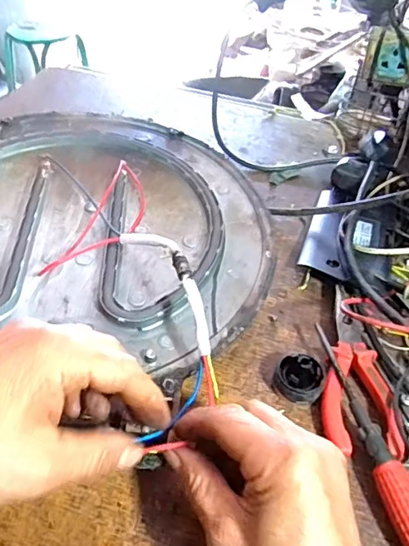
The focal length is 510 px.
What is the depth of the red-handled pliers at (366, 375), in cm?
37.9
